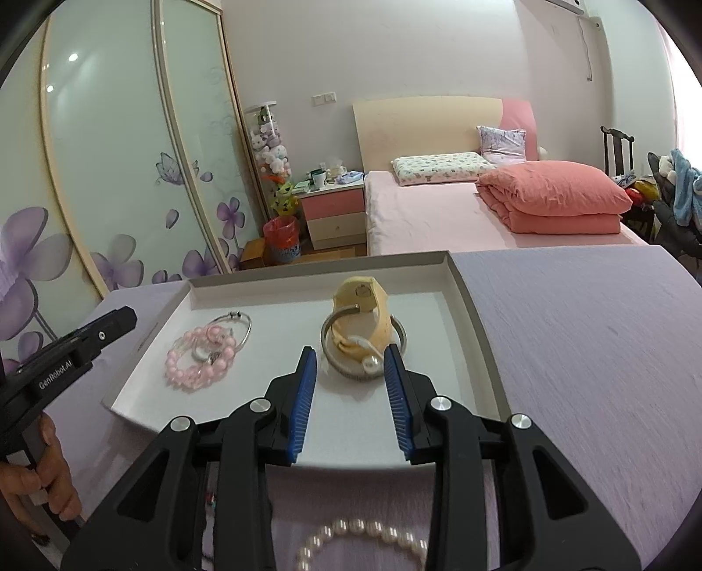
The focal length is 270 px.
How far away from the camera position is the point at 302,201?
6.028 feet

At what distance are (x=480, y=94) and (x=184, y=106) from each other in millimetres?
2077

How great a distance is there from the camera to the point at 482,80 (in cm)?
147.5

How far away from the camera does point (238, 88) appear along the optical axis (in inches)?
63.48

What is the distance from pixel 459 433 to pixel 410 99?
84.13 inches

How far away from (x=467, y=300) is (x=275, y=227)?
1.938 m

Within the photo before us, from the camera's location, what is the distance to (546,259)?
10.99 inches

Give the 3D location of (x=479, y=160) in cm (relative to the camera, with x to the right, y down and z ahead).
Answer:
(87.6, -85.1, 156.0)

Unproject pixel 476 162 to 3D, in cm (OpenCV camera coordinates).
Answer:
(83.5, -81.6, 152.9)

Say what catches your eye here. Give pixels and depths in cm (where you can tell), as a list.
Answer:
- pink beads (197, 359): 23.3 cm
- pearl strand (357, 525)
- watch (363, 307): 22.9 cm

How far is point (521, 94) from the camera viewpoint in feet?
4.819

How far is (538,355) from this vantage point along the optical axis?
17.7cm

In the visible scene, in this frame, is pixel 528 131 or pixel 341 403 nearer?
pixel 341 403

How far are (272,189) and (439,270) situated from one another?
199.7cm

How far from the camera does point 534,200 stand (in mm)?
817

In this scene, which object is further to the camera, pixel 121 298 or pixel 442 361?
pixel 121 298

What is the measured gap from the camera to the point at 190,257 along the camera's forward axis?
49.53 inches

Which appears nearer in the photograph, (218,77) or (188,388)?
(188,388)
